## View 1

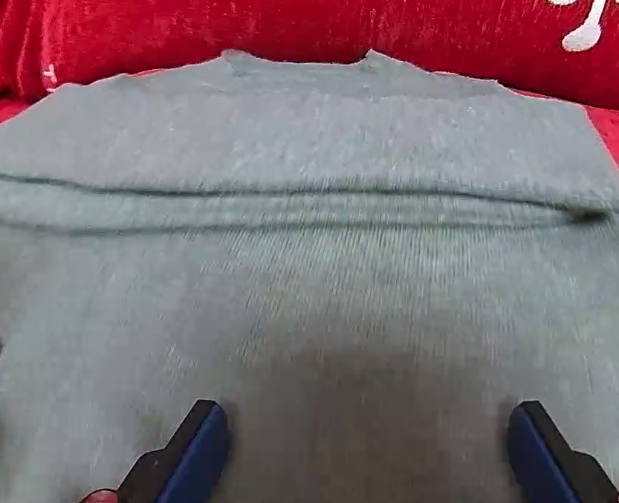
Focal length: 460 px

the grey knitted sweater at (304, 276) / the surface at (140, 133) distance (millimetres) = 145
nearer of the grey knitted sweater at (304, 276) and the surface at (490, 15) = grey knitted sweater at (304, 276)
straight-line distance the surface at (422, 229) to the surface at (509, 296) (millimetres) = 43
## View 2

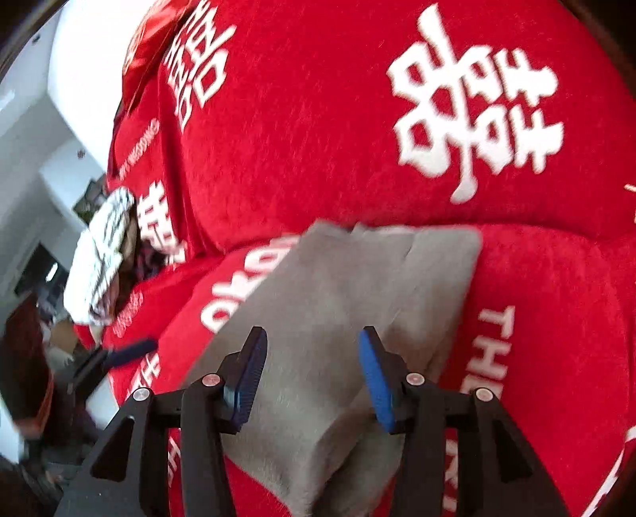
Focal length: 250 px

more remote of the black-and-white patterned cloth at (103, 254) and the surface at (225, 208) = black-and-white patterned cloth at (103, 254)
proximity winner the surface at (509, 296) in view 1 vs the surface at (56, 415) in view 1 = surface at (56, 415) in view 1
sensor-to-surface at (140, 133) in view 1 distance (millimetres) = 239
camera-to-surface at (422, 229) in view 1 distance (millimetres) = 171
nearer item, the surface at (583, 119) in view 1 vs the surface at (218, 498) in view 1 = surface at (218, 498) in view 1
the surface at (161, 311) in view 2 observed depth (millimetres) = 546
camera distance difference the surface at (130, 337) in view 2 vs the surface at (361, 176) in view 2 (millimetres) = 268
